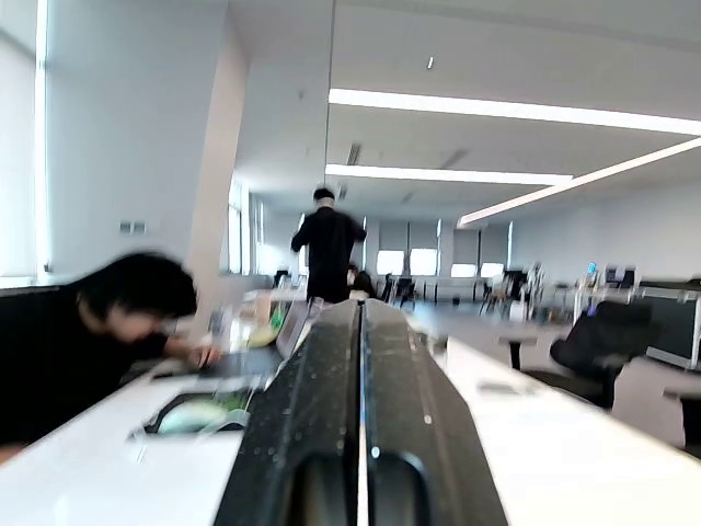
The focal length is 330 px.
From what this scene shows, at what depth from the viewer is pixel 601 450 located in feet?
2.03

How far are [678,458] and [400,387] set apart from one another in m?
0.82

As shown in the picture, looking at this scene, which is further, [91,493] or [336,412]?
[91,493]

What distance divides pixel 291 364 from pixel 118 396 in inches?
40.61

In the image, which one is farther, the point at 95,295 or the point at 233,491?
the point at 95,295

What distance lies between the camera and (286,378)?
0.211 ft

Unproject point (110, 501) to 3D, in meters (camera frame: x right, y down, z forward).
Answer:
(-0.354, 0.307, 0.471)

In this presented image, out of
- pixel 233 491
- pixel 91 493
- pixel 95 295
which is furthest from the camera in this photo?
pixel 95 295

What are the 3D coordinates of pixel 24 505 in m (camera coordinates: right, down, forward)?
(-0.464, 0.305, 0.446)

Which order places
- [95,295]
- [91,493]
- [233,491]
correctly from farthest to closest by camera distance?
[95,295] > [91,493] > [233,491]

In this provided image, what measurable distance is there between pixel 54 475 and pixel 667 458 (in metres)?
1.04

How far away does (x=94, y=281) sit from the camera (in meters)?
0.89

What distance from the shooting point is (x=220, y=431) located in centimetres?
68.1

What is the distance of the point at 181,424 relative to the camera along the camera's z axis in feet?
2.26

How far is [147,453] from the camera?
23.41 inches

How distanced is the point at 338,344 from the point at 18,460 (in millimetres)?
809

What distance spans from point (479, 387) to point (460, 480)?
97.1 cm

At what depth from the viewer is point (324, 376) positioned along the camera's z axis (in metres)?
0.06

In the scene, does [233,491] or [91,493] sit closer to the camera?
[233,491]

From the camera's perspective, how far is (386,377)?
62 mm

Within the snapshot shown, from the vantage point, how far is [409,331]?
7.4cm

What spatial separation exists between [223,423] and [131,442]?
0.536 feet

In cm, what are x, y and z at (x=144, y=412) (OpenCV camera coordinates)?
(-48.6, 28.7, 75.8)
